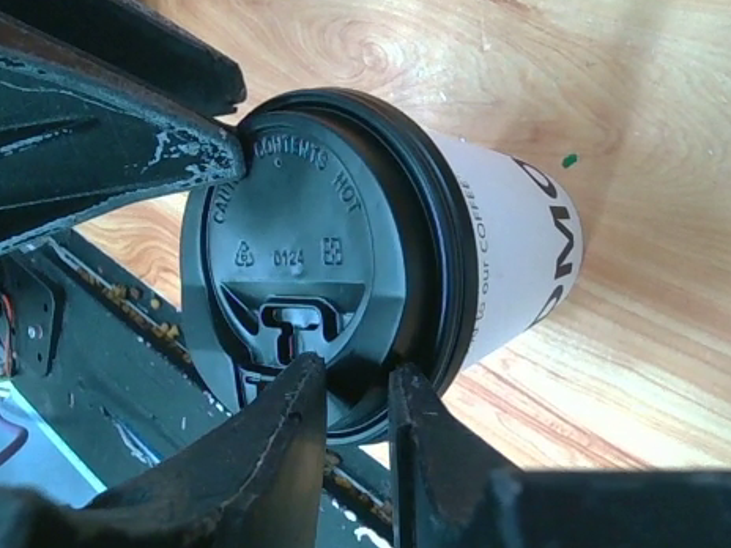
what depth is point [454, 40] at 26.0 centimetres
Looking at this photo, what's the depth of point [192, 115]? 15.9 centimetres
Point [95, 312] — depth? 44.7 centimetres
